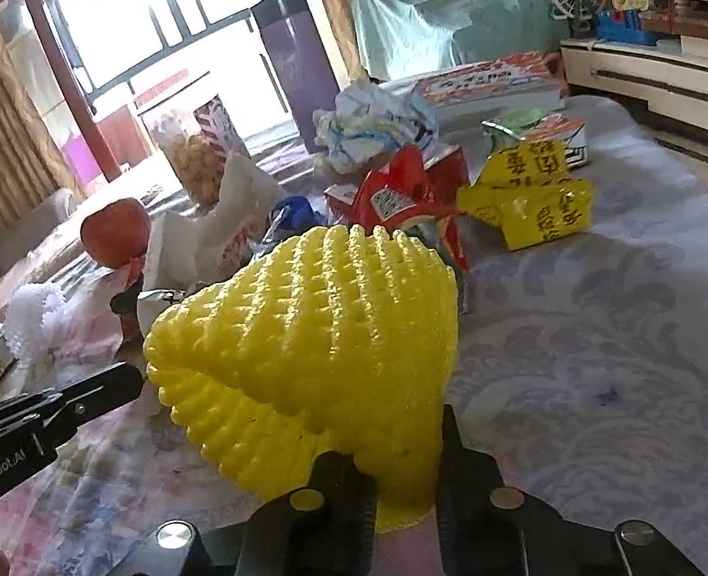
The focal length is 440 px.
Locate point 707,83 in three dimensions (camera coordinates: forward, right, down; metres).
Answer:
(0.801, 0.945, -0.583)

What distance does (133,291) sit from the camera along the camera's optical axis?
0.249m

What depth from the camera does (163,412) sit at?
19.9cm

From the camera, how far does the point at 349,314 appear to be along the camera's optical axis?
9.6cm

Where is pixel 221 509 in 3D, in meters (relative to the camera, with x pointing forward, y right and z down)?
(0.142, -0.051, 0.081)

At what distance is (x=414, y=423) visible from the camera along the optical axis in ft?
0.300

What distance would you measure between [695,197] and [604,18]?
4.853ft

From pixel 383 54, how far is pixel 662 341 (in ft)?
6.346

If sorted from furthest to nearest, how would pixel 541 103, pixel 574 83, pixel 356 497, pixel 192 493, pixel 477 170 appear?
pixel 574 83 > pixel 541 103 > pixel 477 170 > pixel 192 493 > pixel 356 497

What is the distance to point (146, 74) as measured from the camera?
2.493m

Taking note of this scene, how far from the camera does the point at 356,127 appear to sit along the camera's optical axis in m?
0.208

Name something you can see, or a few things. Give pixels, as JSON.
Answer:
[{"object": "yellow foam fruit net", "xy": [313, 341]}]

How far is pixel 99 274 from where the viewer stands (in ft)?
1.424

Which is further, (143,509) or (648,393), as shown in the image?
(143,509)

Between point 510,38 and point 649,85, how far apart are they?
52.5 cm

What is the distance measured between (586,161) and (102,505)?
320 mm

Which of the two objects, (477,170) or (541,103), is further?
(541,103)

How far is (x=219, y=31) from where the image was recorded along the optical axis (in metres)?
2.523
